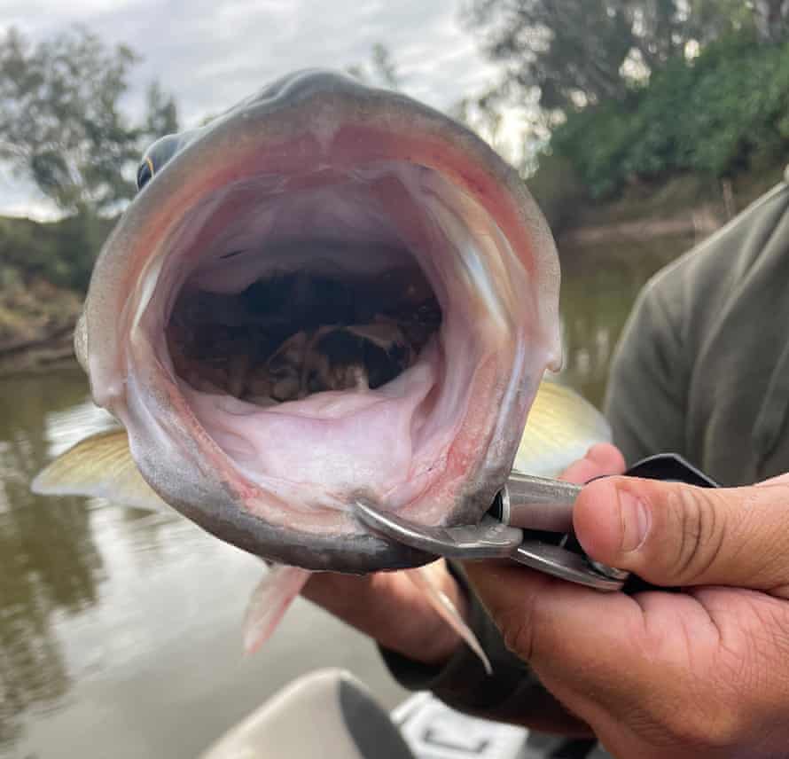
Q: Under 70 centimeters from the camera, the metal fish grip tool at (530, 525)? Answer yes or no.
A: yes
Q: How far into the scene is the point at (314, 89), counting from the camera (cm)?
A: 41.4 centimeters
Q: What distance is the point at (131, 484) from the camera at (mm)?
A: 645 millimeters
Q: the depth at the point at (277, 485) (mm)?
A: 436 millimeters
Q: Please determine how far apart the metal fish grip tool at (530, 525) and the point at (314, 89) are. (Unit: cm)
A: 18.5 centimeters
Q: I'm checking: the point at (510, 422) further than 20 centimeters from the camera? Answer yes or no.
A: yes
